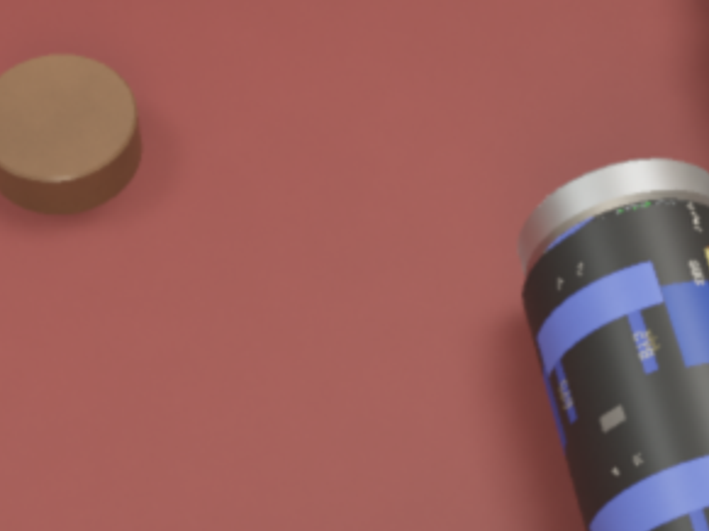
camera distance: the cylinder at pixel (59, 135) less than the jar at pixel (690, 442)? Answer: no
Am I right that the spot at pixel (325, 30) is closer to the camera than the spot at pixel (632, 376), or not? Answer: no
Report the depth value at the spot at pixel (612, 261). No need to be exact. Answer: ~53 cm
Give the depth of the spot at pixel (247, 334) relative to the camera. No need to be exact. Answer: ~59 cm
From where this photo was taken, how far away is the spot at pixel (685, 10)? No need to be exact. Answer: ~67 cm
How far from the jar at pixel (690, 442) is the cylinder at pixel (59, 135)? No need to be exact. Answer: ~24 cm
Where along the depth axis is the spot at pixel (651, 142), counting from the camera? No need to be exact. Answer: ~64 cm
